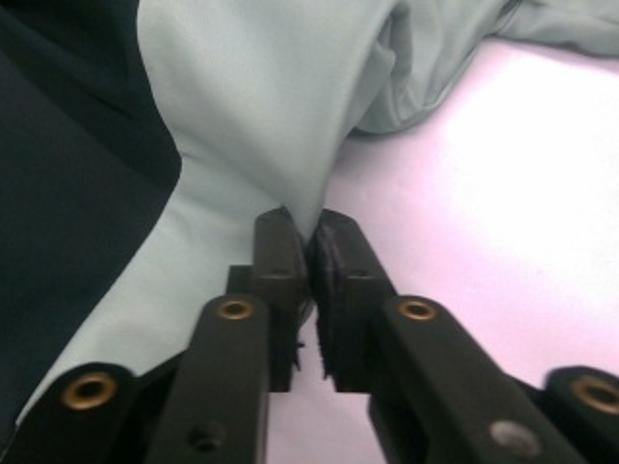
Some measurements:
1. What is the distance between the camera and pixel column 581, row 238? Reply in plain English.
15 centimeters from the camera.
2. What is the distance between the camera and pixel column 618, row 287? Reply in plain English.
14 centimeters from the camera.
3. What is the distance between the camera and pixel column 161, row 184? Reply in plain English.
13 centimeters from the camera.
